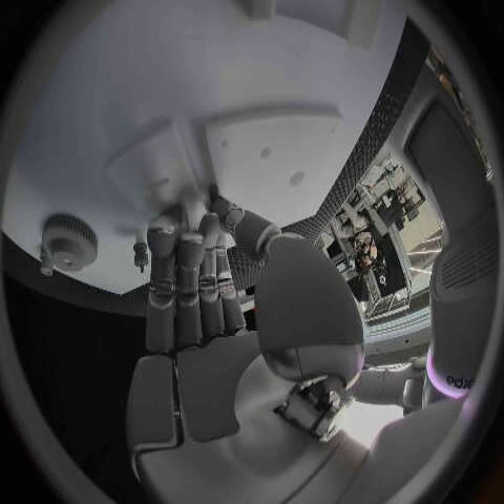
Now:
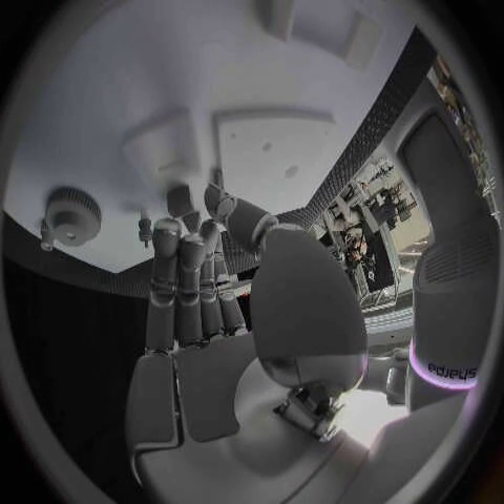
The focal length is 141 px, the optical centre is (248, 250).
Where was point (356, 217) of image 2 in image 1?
[364, 222]
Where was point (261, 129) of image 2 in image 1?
[259, 133]
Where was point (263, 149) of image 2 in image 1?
[261, 156]
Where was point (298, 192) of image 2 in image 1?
[306, 200]
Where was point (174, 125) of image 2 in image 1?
[160, 137]
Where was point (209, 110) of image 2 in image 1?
[200, 117]
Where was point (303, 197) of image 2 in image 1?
[312, 206]
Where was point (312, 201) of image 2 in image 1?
[321, 208]
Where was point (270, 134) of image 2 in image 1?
[269, 139]
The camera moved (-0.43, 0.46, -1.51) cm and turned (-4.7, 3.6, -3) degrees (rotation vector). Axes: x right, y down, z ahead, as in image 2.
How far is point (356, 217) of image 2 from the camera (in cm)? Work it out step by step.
Same point in image 1: (364, 222)
Lens distortion: too large to triangulate
Depth by eye ≈ 192.6 cm
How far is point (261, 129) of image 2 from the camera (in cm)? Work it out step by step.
Same point in image 1: (259, 133)
Lens distortion: too large to triangulate
Depth by eye ≈ 9.4 cm
